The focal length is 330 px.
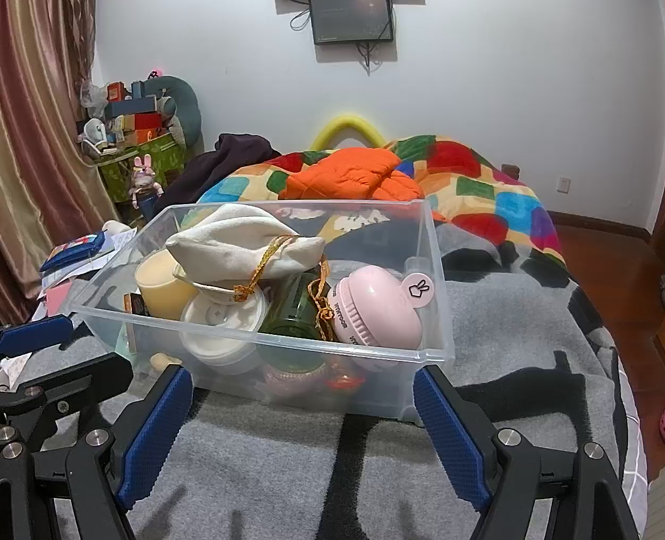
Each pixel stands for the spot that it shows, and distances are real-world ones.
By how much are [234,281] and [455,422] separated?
0.166 meters

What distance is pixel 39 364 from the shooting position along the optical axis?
0.222 m

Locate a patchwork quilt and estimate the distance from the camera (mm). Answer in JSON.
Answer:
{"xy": [492, 197], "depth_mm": 706}

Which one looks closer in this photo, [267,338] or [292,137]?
[267,338]

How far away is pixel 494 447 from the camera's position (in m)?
0.065

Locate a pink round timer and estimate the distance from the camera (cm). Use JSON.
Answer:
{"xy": [375, 311], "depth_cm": 17.5}

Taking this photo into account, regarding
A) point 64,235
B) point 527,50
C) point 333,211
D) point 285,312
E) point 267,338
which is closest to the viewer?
point 267,338

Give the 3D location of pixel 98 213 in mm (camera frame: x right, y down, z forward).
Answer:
(-1386, -356, 1583)

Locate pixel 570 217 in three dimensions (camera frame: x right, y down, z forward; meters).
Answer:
(1.523, -0.346, 1.675)

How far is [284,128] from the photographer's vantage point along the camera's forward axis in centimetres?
175.1

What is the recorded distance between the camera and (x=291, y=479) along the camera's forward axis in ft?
0.531

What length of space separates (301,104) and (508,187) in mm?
1305

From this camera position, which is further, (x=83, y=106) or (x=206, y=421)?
(x=83, y=106)

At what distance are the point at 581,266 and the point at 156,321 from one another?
6.129ft

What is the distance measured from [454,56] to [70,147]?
2.147 meters

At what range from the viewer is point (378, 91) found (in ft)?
5.082

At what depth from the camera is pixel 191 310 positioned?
0.717 feet

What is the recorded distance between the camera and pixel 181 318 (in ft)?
0.720

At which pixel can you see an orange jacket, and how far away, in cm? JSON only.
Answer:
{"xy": [348, 176], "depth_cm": 50.6}

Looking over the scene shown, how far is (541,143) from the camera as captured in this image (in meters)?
1.500
